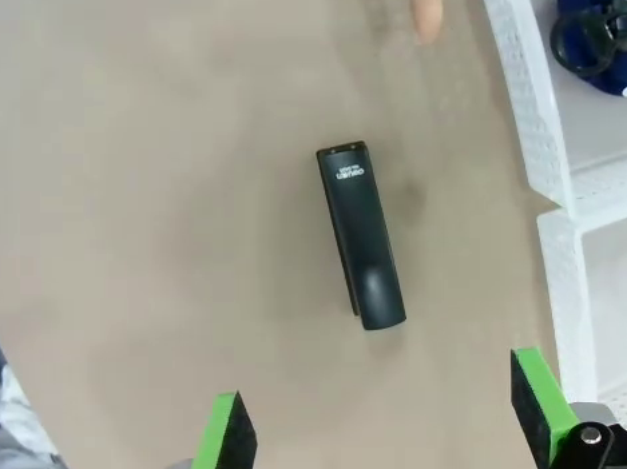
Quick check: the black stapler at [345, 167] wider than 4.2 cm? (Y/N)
N
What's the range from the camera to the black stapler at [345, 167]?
The depth is 28.4 cm.
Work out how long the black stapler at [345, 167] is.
Looks like 11.2 cm.
